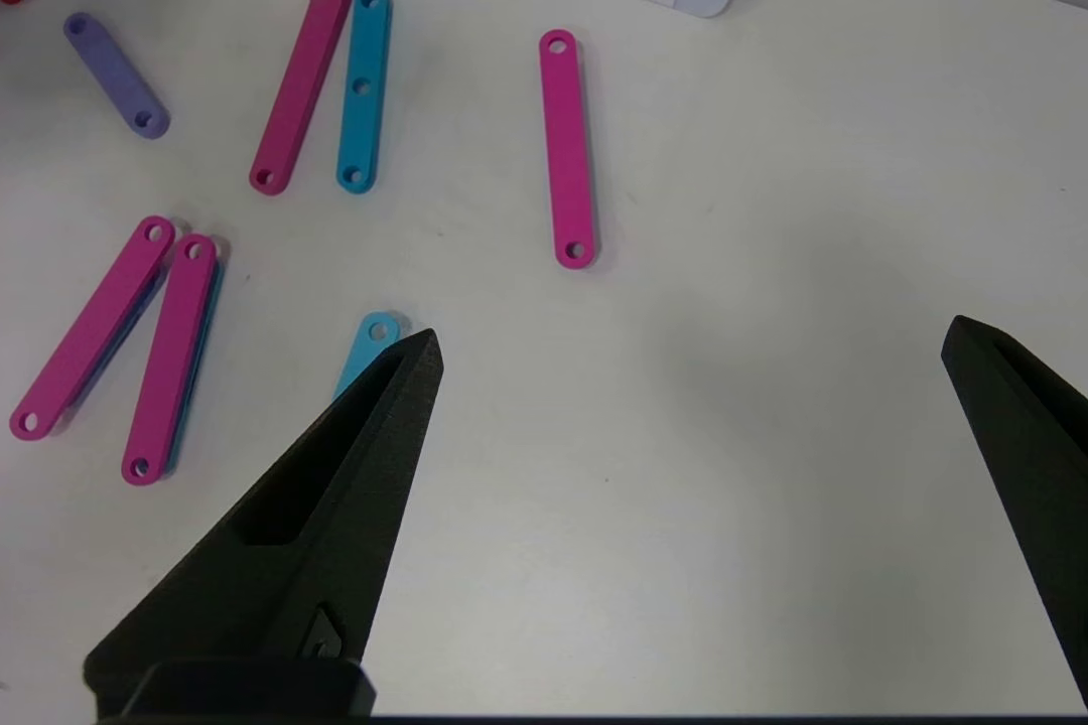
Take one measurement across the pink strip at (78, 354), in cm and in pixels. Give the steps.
Physical size ≈ 12.9 cm
Edges: (22, 439), (168, 220)
Size in the image = sqrt((168 - 22)^2 + (439 - 220)^2) = 263 px
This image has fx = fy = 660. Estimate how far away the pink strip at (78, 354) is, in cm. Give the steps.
Distance = focal length * physical size / size in the image = 660 * 12.9 / 263 = 32.4 cm
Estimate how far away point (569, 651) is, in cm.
30.9
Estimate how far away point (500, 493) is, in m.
0.323
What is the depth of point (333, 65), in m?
0.363
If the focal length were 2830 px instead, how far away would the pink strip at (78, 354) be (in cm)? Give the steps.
Distance = focal length * physical size / size in the image = 2830 * 12.9 / 263 = 138.8 cm
